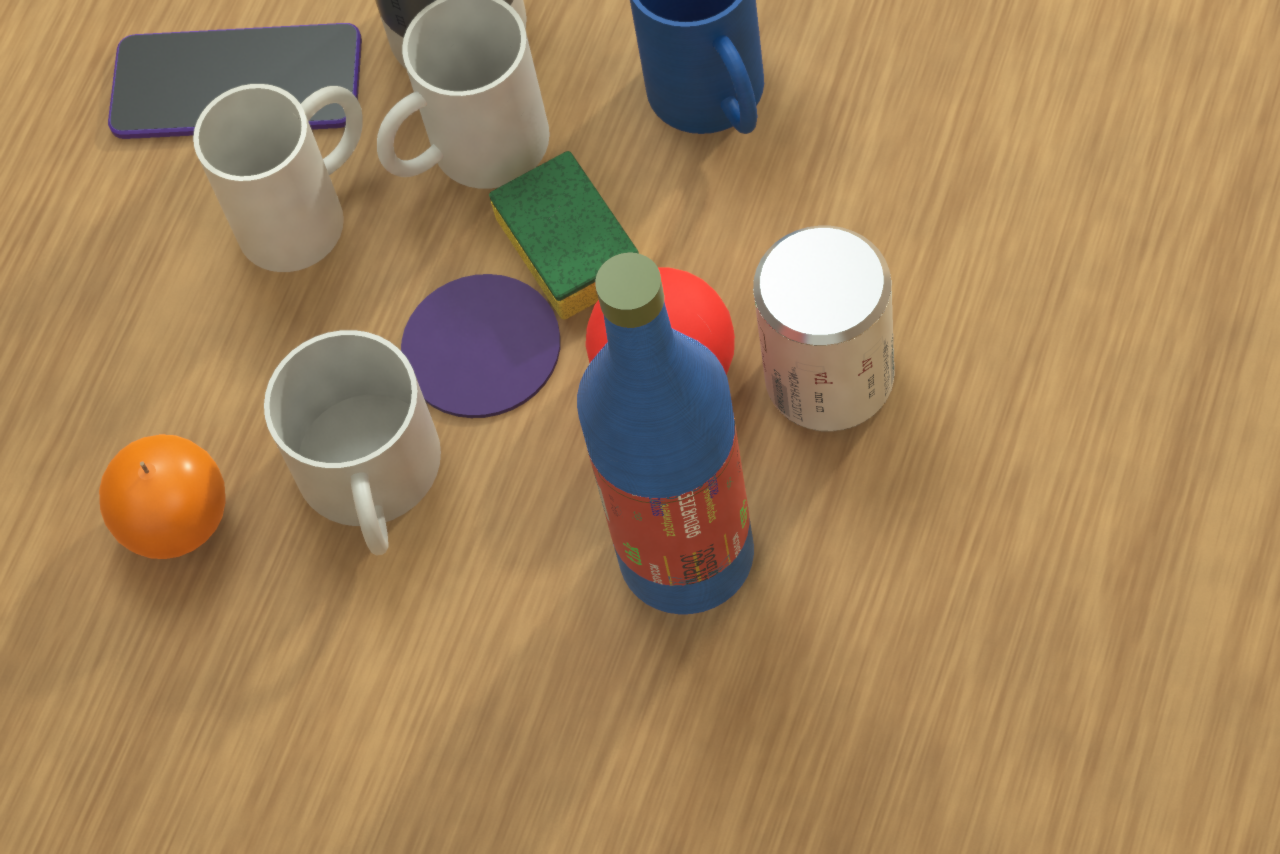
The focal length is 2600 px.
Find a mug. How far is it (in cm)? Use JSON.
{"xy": [475, 121], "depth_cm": 150.9}
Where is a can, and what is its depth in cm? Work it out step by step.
Location: (825, 327)
Endpoints: (758, 330), (892, 326)
Size in the image = √((892 - 758)² + (330 - 326)²) = 134 px
Actual size ≈ 7.2 cm
Distance from the camera = focal length · actual size / size in the image = 2600 · 7.2 / 134 = 139.7 cm
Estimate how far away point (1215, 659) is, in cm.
139.1
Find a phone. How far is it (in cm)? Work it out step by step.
Location: (220, 62)
Endpoints: (112, 87), (359, 74)
Size in the image = √((359 - 112)² + (87 - 74)²) = 247 px
Actual size ≈ 15.6 cm
Distance from the camera = focal length · actual size / size in the image = 2600 · 15.6 / 247 = 164.2 cm
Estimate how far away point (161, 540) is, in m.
1.439
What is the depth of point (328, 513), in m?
1.474
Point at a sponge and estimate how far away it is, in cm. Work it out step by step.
Location: (560, 230)
Endpoints: (523, 260), (607, 205)
Size in the image = √((607 - 523)² + (260 - 205)²) = 100 px
Actual size ≈ 6.0 cm
Distance from the camera = focal length · actual size / size in the image = 2600 · 6.0 / 100 = 156.0 cm
